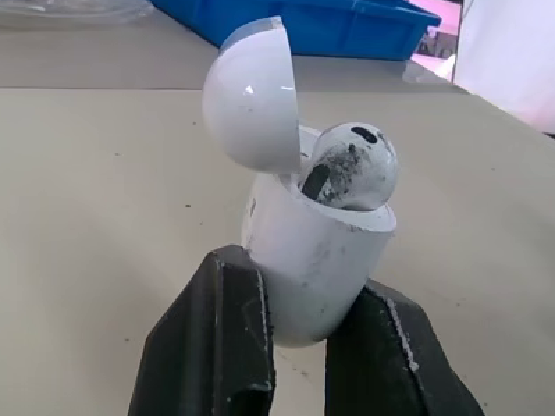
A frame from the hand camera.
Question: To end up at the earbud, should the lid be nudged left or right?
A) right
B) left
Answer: A)

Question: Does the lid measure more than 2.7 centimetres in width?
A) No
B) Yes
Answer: A)

